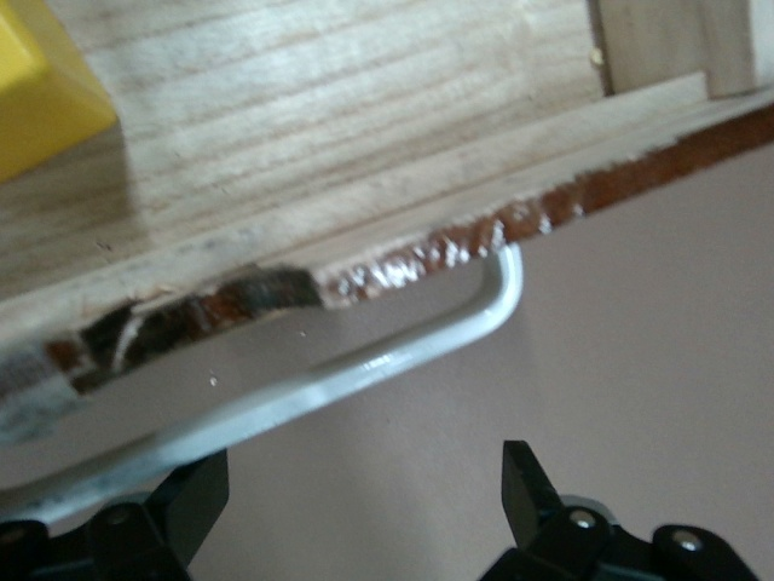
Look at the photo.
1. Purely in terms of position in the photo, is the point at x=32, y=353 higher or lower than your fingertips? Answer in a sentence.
In the photo, the point at x=32, y=353 appears higher than the fingertips.
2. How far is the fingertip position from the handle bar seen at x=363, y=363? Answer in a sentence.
The gap from the gripper tips to the handle bar seen at x=363, y=363 is around 49 mm.
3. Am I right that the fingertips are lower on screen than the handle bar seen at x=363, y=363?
Yes.
